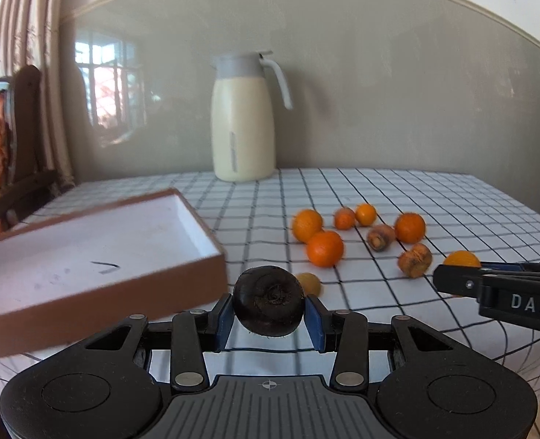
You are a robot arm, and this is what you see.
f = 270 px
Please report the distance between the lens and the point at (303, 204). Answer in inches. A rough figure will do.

18

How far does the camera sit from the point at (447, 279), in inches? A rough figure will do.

5

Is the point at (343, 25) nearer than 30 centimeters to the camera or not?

No.

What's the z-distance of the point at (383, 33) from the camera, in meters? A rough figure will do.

0.54

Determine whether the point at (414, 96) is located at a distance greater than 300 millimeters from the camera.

Yes.

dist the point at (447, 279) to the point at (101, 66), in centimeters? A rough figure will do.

87

